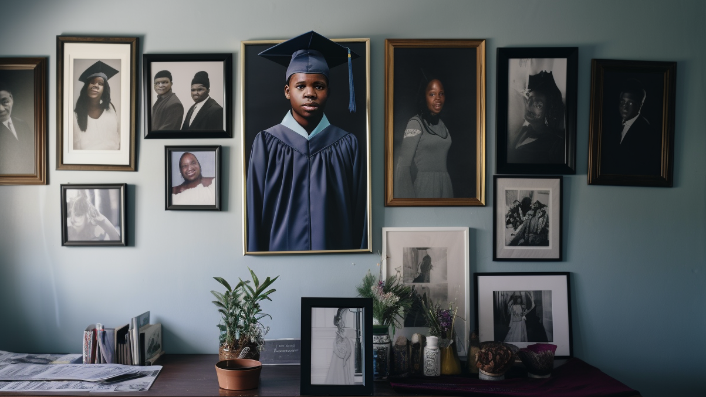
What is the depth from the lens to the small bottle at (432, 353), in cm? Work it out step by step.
Opposite edges: (431, 335), (431, 376)
Physical size parallel to the image plane ≈ 18.1 cm
Size in pixels = 376 - 335 = 41 px
Focal length ≈ 490 px
Distance = focal length · physical size / size in pixels = 490 · 18.1 / 41 = 216.3 cm
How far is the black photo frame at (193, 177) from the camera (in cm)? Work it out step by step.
Opposite edges: (193, 145), (193, 210)
Physical size parallel to the image plane ≈ 32.3 cm
Size in pixels = 210 - 145 = 65 px
Distance = focal length · physical size / size in pixels = 490 · 32.3 / 65 = 243.5 cm
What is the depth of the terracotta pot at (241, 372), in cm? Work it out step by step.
Opposite edges: (215, 369), (261, 369)
Physical size parallel to the image plane ≈ 18.9 cm
Size in pixels = 261 - 215 = 46 px
Distance = focal length · physical size / size in pixels = 490 · 18.9 / 46 = 201.3 cm
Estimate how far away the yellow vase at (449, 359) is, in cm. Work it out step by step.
Opposite edges: (451, 344), (451, 374)
Physical size parallel to the image plane ≈ 14.0 cm
Size in pixels = 374 - 344 = 30 px
Distance = focal length · physical size / size in pixels = 490 · 14.0 / 30 = 228.7 cm
